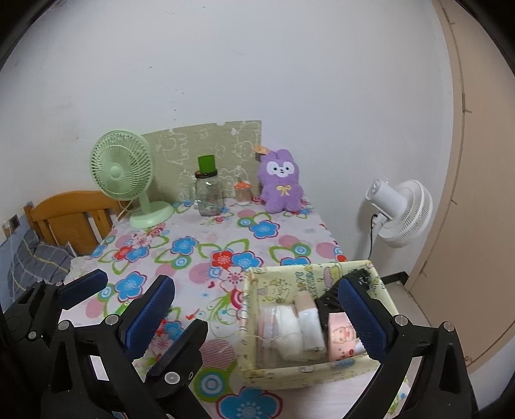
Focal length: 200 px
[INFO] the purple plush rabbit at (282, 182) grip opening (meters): 0.12
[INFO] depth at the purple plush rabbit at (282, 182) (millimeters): 613
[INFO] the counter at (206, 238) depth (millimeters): 522
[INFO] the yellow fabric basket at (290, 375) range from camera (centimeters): 14
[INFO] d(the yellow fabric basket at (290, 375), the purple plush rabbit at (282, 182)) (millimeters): 543
